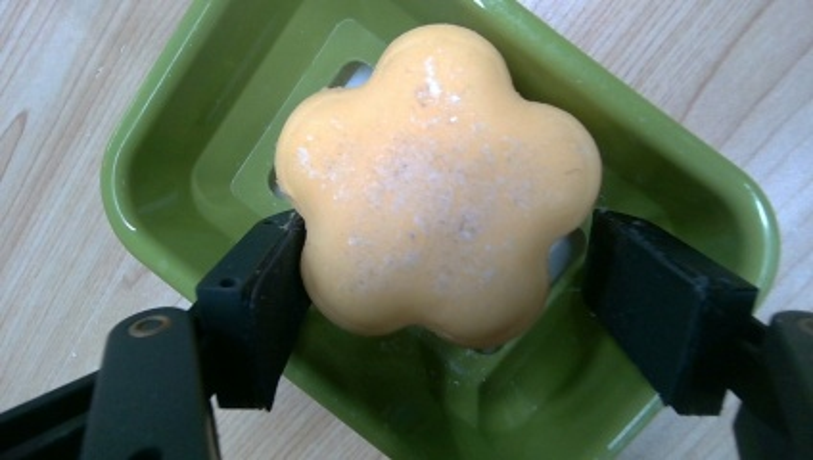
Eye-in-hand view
From this photo, how wide is the orange flower-shaped soap? Round it.
Around 6cm, I'd say.

Say the depth of the orange flower-shaped soap. Round it.
Depth: 7cm.

